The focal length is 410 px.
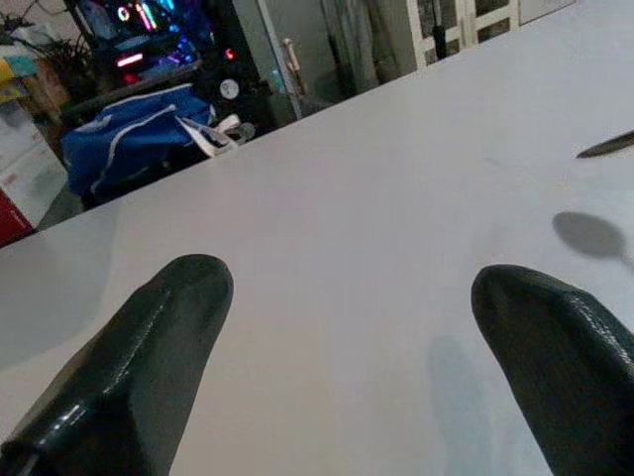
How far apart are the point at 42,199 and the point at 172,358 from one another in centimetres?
87.0

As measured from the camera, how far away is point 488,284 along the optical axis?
0.314 feet

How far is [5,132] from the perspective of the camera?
0.754 meters

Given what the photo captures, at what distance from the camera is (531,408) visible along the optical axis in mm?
82

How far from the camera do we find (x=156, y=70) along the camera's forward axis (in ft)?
3.748

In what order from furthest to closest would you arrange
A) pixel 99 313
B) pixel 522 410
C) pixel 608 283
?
pixel 99 313
pixel 608 283
pixel 522 410

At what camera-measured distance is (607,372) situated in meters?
0.061

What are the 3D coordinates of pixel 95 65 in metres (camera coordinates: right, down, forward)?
(-0.606, -0.461, 1.064)

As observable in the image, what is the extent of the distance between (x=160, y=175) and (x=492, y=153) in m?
0.627

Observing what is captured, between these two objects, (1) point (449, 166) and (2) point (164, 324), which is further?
(1) point (449, 166)

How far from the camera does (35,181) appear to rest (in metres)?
0.775

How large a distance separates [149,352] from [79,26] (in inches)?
48.12

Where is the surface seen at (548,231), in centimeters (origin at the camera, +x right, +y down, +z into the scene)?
(16.6, -0.5, 29.5)

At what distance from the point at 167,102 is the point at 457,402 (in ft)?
2.392

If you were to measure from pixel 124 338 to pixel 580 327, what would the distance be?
0.247 feet

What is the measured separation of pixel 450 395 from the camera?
0.206 m

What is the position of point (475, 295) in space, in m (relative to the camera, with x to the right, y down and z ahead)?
(0.039, 0.014, 0.103)

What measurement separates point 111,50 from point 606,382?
4.244ft

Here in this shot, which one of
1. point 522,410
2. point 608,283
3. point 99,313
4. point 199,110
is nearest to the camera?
point 522,410

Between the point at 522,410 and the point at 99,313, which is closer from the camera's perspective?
the point at 522,410

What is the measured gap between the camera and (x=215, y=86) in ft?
3.143

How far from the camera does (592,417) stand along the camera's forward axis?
64 millimetres

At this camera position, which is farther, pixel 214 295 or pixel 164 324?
pixel 214 295
